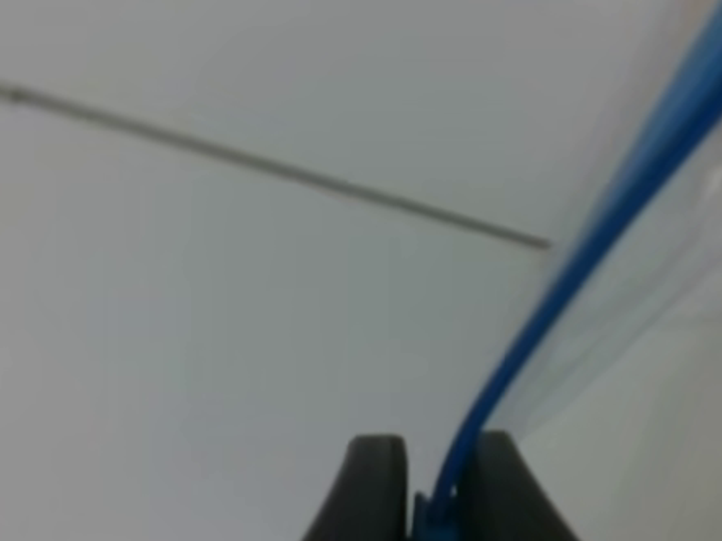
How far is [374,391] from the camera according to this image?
360 mm

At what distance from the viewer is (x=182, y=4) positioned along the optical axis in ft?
1.02

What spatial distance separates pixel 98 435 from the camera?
36.5cm

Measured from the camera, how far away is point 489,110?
0.32 m

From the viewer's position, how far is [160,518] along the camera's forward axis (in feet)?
1.24

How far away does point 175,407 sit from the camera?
0.36 meters

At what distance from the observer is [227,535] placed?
0.38 m

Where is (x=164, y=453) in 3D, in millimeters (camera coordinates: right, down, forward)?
(-72, 67, 369)

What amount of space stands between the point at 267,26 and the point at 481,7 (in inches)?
2.66

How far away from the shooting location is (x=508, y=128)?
12.77 inches

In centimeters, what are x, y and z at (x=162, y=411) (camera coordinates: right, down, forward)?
(-7.1, 5.1, 36.2)

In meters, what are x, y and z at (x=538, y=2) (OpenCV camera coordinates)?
(0.056, -0.084, 0.310)

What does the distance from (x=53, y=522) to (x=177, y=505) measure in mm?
46

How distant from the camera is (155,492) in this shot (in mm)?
375
